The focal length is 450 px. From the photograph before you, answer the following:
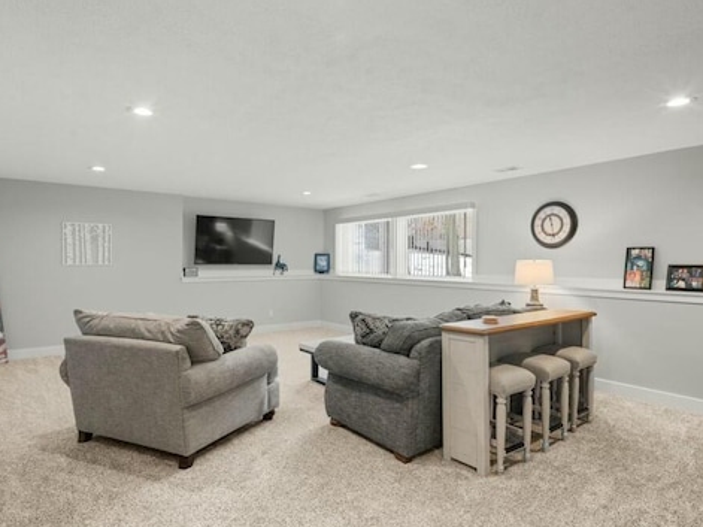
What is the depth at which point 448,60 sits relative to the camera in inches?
89.2

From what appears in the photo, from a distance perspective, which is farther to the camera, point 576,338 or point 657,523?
point 576,338

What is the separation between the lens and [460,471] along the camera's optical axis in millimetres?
2689

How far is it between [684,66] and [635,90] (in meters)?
0.33

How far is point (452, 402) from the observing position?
9.18 feet

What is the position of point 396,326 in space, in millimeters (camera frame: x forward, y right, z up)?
(2969, 296, -418)

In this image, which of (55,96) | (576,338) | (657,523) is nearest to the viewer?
(657,523)

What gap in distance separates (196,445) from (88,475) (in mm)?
611

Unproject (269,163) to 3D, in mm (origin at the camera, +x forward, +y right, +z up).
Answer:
(4553, -842, 1021)

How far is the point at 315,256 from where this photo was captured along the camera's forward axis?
8.34 metres

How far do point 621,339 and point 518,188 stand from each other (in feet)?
6.47

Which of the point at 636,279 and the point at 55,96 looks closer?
the point at 55,96

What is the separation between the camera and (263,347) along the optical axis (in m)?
3.39

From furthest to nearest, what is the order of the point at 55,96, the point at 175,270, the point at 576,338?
the point at 175,270, the point at 576,338, the point at 55,96

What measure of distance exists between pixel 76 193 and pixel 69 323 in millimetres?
1720

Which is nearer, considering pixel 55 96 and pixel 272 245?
pixel 55 96

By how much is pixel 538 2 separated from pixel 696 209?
10.4 ft

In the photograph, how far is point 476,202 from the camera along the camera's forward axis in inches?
225

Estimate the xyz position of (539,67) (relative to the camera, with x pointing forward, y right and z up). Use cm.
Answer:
(235, 98, 102)

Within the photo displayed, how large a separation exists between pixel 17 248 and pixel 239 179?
288 cm

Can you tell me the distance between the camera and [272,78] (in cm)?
248

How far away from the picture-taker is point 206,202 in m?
7.08

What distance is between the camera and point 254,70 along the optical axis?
7.81ft
